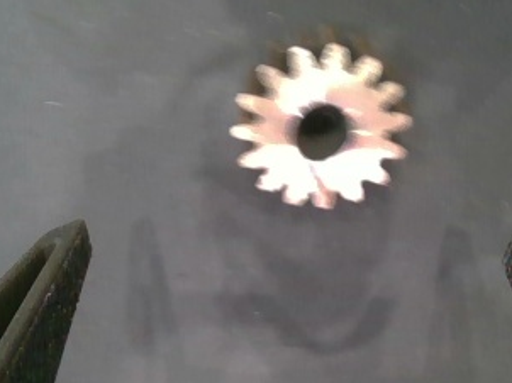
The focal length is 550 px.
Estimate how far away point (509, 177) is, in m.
0.167
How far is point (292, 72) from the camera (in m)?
0.132
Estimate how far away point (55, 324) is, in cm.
10.3
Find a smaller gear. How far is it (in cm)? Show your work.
Position in the image: (322, 127)
Endpoints: (309, 198), (334, 44)
Apparent size = √((334 - 309)² + (198 - 44)²) = 156 px
Actual size ≈ 4.0 cm
Depth = focal length × actual size / apparent size = 550 × 4.0 / 156 = 14.1 cm
